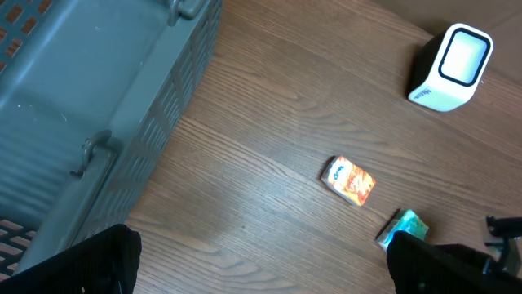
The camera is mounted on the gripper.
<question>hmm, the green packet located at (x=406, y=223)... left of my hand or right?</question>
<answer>right</answer>
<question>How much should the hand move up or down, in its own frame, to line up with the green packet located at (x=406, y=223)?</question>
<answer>0.231 meters down</answer>
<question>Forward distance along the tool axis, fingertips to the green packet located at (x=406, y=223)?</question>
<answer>around 0.266 meters</answer>
